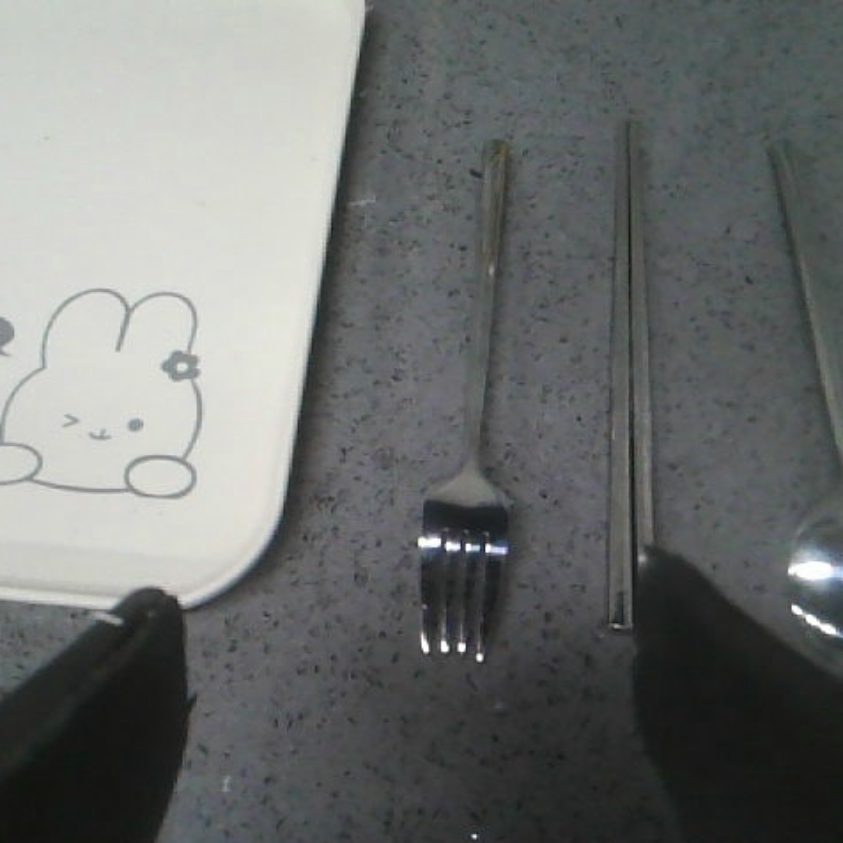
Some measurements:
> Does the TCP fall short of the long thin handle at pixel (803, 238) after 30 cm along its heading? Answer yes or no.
no
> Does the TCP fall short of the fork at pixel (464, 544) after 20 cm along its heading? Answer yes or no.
no
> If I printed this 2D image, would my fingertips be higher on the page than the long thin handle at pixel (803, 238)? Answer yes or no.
No.
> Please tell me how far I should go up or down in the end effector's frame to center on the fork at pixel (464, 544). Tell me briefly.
You'd move 5.3 cm down.
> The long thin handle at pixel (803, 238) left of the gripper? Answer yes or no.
no
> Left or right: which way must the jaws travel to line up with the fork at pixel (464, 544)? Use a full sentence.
To grasp the fork at pixel (464, 544), the jaws have to slide right.
